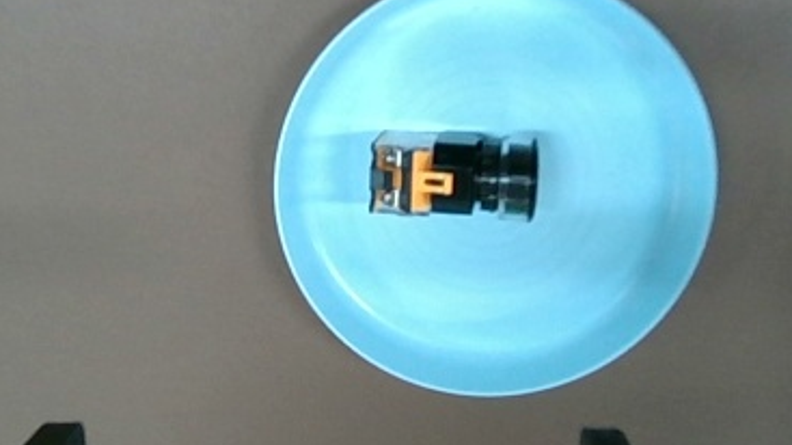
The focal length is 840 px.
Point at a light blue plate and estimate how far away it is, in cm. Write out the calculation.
Location: (460, 303)
Edges: (275, 181), (715, 181)
Apparent size = 715 - 275 = 440 px
Real size: about 18.5 cm
Distance from the camera = focal length * real size / apparent size = 840 * 18.5 / 440 = 35.3 cm
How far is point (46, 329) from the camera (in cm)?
38.1
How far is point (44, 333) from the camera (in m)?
0.381
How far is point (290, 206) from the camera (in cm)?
35.7
